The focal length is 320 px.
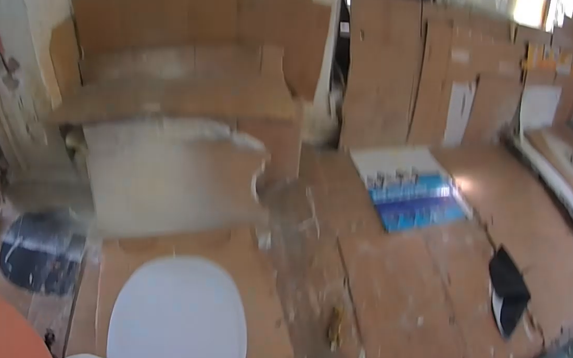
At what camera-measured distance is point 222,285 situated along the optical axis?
2.815ft

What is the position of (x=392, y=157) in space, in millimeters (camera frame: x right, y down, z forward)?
(509, -92, 1457)

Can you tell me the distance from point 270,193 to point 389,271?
1.690 ft

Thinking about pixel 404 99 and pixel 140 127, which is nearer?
pixel 140 127

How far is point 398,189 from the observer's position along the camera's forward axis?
1315 millimetres

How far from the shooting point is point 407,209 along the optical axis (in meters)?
1.242

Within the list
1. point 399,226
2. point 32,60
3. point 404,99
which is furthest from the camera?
point 404,99

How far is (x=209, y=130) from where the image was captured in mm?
971

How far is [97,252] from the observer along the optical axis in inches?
33.71

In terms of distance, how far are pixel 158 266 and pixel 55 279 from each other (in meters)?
0.353

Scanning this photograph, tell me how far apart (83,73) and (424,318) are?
1537mm

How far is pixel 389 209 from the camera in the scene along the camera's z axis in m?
1.234

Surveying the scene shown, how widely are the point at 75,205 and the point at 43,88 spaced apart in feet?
1.433

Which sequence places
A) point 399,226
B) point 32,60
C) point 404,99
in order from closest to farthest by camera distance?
point 32,60
point 399,226
point 404,99

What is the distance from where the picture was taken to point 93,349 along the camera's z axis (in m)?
0.645

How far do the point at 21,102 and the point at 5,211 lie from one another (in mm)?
428

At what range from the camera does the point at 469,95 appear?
144.8 cm

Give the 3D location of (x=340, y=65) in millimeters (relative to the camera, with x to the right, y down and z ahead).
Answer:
(249, -485, 1314)

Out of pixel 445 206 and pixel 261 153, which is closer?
pixel 261 153

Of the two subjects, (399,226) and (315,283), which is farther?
(399,226)

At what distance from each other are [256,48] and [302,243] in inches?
28.44

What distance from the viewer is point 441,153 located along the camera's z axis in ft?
5.258

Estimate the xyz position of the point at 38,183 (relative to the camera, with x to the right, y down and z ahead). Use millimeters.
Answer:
(-929, 38, 943)
